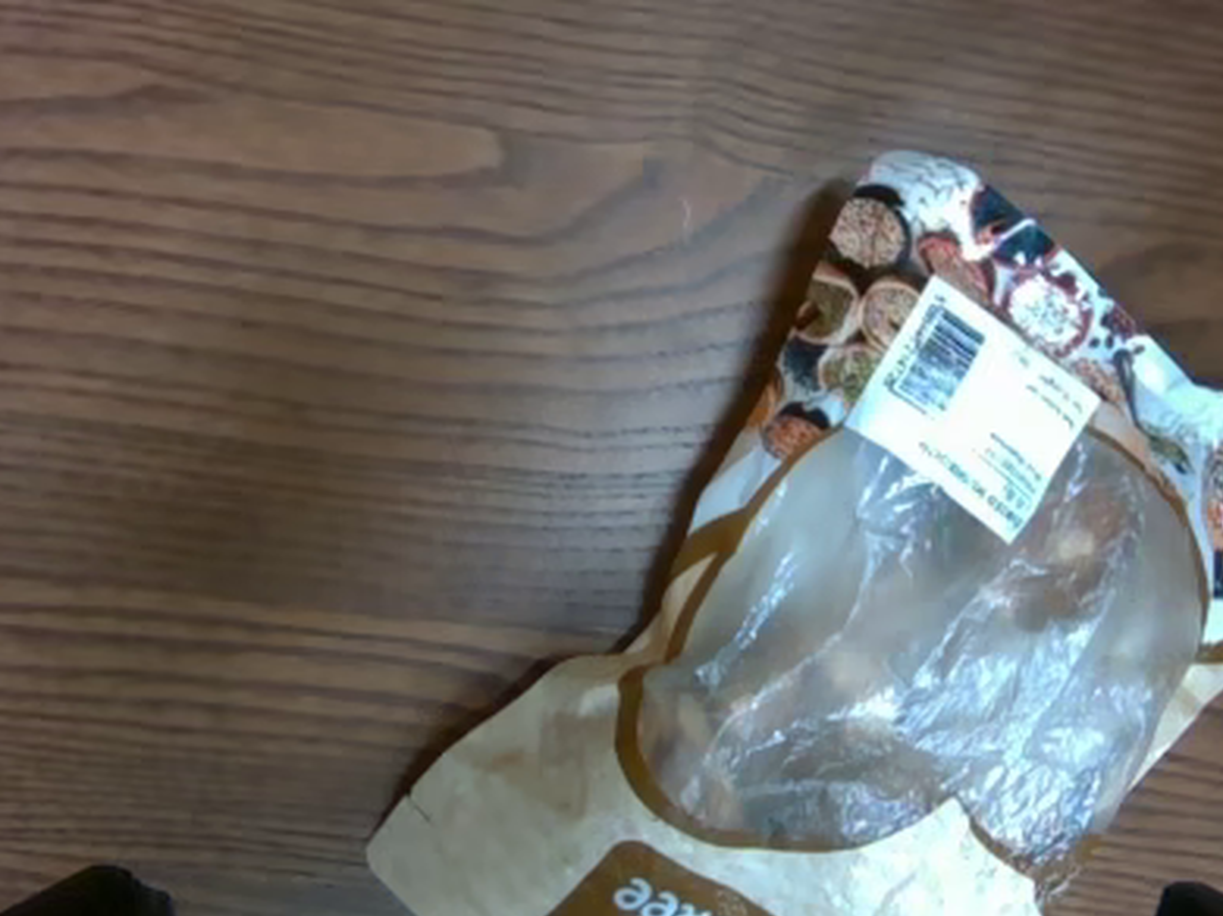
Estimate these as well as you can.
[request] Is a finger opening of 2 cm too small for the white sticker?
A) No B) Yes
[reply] B) Yes
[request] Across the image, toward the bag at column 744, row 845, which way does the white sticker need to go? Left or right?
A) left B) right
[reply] A) left
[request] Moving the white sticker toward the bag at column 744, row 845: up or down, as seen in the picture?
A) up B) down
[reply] B) down
